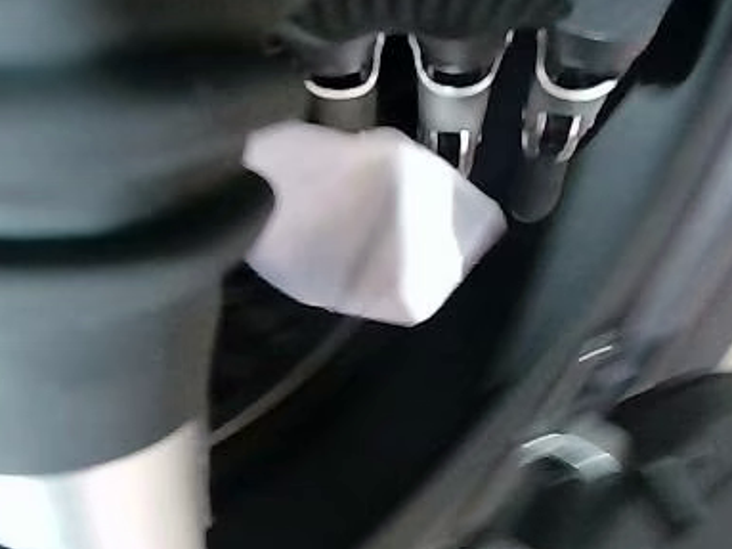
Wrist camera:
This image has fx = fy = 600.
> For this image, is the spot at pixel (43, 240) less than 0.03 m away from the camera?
No.
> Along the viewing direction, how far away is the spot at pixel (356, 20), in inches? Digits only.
3.0
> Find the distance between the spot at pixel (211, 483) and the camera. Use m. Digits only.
0.205
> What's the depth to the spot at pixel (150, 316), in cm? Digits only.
5.8
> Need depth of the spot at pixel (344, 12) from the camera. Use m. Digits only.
0.074
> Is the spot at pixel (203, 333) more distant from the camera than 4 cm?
Yes.
